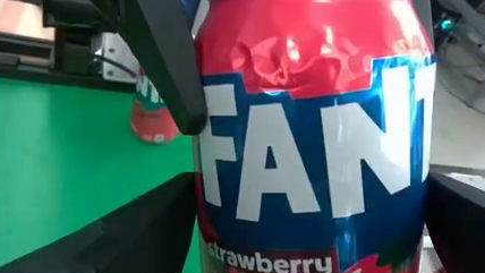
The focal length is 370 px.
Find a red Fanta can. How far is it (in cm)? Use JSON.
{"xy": [315, 48], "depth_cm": 7.3}
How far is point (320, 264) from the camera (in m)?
0.080
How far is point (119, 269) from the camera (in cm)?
6.4
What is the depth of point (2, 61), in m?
0.454
